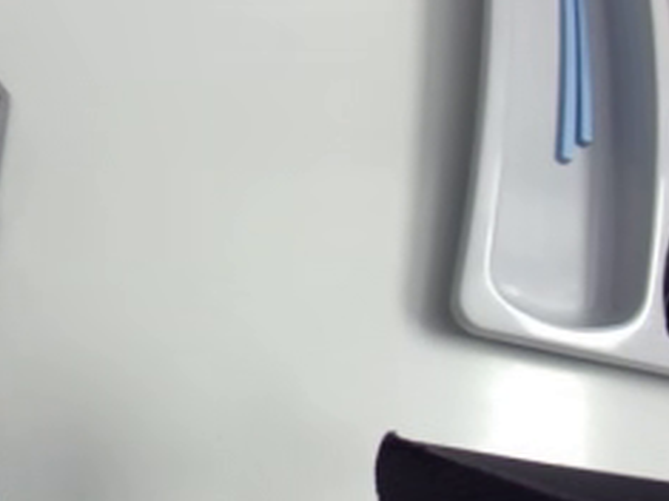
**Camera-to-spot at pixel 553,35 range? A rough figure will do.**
Depth: 12 inches.

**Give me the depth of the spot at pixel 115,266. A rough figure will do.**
About 10 inches from the camera.

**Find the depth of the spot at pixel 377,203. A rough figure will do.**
11 inches from the camera.

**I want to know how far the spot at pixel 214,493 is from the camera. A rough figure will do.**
Somewhere near 10 inches.

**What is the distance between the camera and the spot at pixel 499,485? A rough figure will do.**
That's 3 inches.

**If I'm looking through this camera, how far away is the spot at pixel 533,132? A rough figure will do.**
I'd estimate 12 inches.

